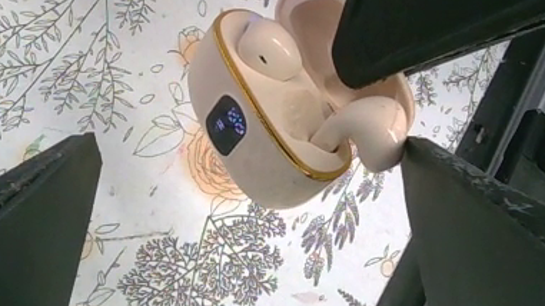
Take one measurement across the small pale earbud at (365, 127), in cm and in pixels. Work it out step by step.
Actual size: about 1.8 cm
Opposite edges: (335, 113), (402, 145)
Size in pixels = sqrt((402 - 335)^2 + (145 - 113)^2) = 74 px
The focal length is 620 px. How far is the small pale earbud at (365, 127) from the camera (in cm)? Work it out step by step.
Depth = focal length * actual size / size in pixels = 620 * 1.8 / 74 = 15.1 cm
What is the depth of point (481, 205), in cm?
9.9
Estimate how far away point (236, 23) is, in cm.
16.3
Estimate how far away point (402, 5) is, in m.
0.14
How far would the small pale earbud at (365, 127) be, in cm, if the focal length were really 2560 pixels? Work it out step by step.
Depth = focal length * actual size / size in pixels = 2560 * 1.8 / 74 = 62.3 cm
